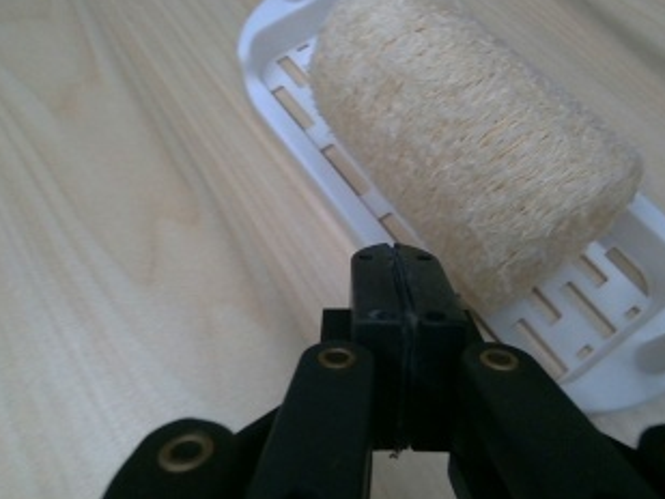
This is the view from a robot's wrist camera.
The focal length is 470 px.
Question: Estimate depth: pixel (463,127). Answer in inches.
Answer: 4.2

Question: How far is the loofah roll at (470,140) from where the picture was taken? Answer in inches.
Answer: 4.1

Question: Could you estimate how far the white slotted tray at (642,302) is from the camera? Answer in inches.
Answer: 5.0

Question: Does pixel (323,269) fall at a range of less than 10 inches from the camera?
Answer: Yes

Question: How far is pixel (575,74) from where the picture was taken? Answer in inches.
Answer: 6.4

